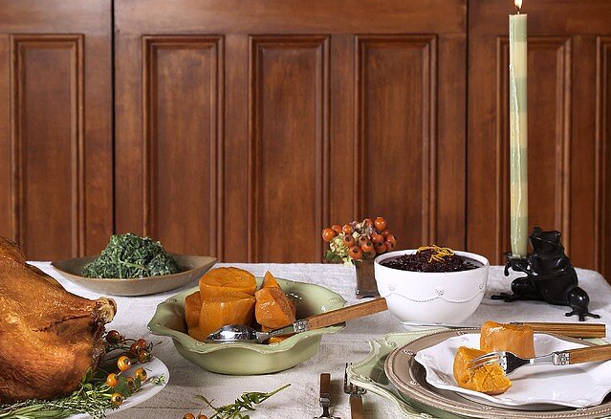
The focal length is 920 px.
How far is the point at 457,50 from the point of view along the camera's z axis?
302cm

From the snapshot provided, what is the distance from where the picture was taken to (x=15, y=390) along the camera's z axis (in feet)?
2.88

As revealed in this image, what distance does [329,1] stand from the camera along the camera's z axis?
300 cm

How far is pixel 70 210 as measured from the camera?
3118 mm

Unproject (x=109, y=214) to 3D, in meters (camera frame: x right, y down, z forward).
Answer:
(-0.66, 0.02, 3.11)

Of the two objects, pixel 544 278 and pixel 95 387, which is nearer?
pixel 95 387

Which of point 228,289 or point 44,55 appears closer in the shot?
point 228,289

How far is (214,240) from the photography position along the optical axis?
313cm

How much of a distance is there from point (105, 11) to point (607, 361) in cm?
239

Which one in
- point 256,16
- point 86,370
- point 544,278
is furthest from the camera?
point 256,16

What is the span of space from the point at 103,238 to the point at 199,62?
68cm

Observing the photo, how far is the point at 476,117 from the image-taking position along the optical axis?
3.05 meters

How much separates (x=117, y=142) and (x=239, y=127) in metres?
0.42

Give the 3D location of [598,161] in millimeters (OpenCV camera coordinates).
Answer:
(970, -161, 3063)

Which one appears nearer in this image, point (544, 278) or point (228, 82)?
point (544, 278)

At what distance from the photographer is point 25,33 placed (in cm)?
303

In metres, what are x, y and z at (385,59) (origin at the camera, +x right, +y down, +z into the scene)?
(0.27, -0.50, 3.05)

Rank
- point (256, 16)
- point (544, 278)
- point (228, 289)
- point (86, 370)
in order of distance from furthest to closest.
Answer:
point (256, 16), point (544, 278), point (228, 289), point (86, 370)

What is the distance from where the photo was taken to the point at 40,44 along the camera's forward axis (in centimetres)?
304

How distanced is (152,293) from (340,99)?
5.57ft

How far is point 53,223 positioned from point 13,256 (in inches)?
85.7

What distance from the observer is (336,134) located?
307cm

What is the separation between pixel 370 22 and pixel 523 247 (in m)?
1.72
